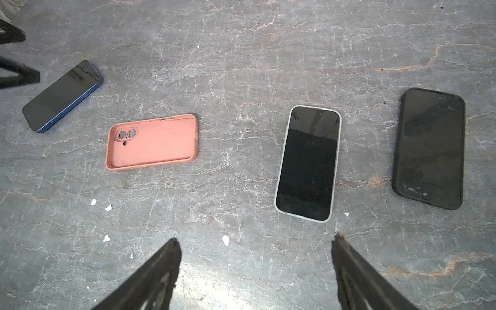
To set a block down between the black-cased phone @ [427, 171] and the white-rimmed phone @ [303, 197] in the image, which side of the white-rimmed phone @ [303, 197] should it go on, left or right? Answer: right
To shift the view from the black-cased phone @ [427, 171] toward the white-rimmed phone @ [303, 197], should the camera pan left or right? Answer: left
